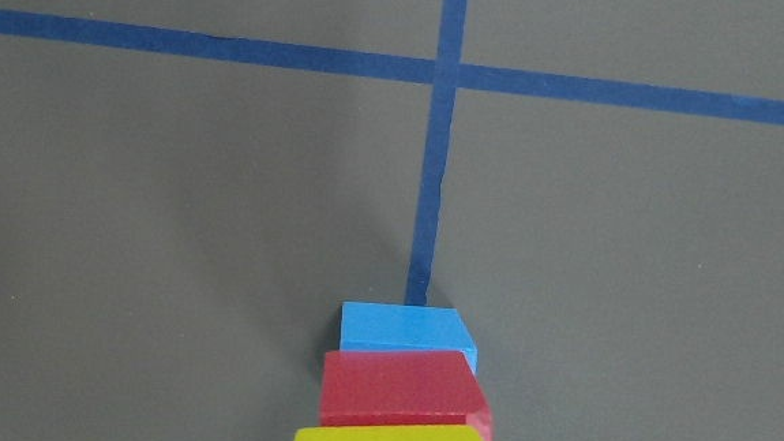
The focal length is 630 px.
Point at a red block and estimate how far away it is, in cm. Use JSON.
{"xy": [372, 388], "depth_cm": 19.5}
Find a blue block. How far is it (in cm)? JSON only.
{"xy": [372, 326], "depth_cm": 25.0}
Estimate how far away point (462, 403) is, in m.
0.188
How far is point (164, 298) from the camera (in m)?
0.277
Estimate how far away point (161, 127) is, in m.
0.267
